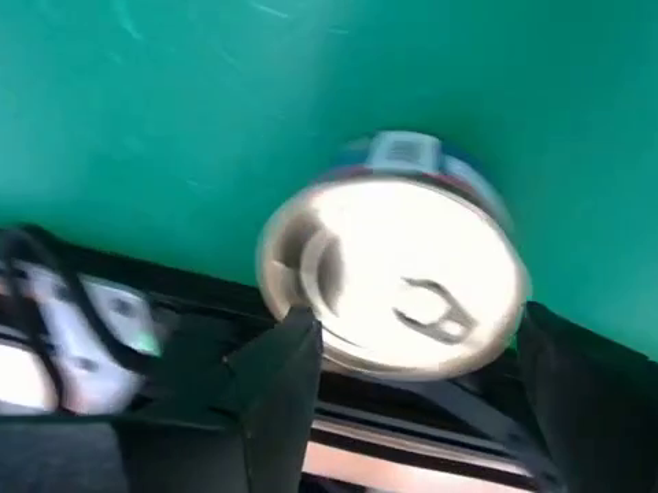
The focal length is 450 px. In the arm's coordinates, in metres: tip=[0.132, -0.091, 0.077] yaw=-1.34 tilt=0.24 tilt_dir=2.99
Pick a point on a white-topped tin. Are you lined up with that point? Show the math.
White-topped tin: at (394, 296)
Where the gripper would land: (420, 250)
Error right in the image: about -0.008 m
Error up in the image: about -0.019 m
Image right, in the arm's axes = (cos(yaw), sin(yaw)) = (cos(-1.34), sin(-1.34)) = (0.229, -0.973)
Image up, in the arm's axes = (-sin(yaw), cos(yaw)) = (0.973, 0.229)
Move = error right * image right + error up * image up = -0.008 * (0.229, -0.973) + (-0.019) * (0.973, 0.229) = (-0.020, 0.003) m
New position = tip + move = (0.132, -0.091) + (-0.020, 0.003) = (0.112, -0.088) m
Distance to move = sqrt((-0.020)^2 + 0.003^2) = 0.02022 m
Lined up (within 0.02 m)? 0.02022 >= 0.02, so no
